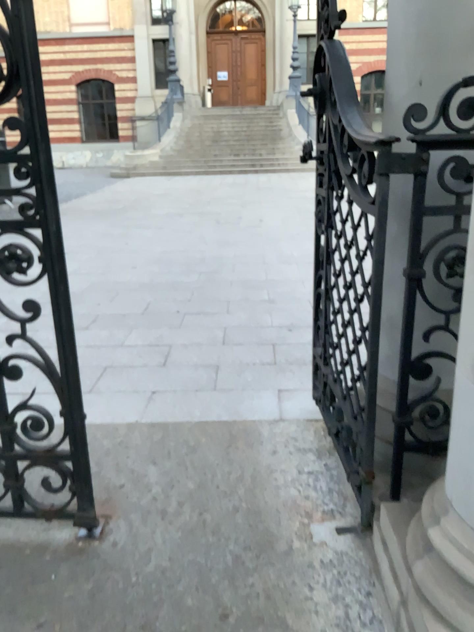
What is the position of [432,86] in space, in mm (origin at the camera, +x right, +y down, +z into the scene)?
(532, -604, 1437)

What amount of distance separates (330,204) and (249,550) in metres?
1.12

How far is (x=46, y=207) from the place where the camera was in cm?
130

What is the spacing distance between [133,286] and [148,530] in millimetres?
2878

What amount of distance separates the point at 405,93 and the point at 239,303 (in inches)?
94.5

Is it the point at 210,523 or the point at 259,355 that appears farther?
the point at 259,355

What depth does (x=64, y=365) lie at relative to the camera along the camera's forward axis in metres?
1.37

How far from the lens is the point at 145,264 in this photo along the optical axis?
4.94 metres

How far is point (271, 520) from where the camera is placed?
5.24ft

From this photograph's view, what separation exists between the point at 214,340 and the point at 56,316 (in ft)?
5.89

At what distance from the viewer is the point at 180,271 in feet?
15.3

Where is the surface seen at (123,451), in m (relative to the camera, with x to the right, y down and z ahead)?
(-0.42, 0.53, 1.98)

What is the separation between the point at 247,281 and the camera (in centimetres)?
432

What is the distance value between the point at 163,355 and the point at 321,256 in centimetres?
125

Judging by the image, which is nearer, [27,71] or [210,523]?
[27,71]

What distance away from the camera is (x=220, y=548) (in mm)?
1497

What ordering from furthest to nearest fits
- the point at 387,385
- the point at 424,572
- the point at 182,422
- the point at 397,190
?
the point at 182,422 → the point at 387,385 → the point at 397,190 → the point at 424,572

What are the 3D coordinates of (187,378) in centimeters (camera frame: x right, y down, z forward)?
(-24, 34, 263)

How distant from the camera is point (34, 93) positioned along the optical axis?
1233mm

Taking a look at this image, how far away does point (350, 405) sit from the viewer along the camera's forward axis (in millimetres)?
1561

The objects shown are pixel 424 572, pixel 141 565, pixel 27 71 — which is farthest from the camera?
pixel 141 565

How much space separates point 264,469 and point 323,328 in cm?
57
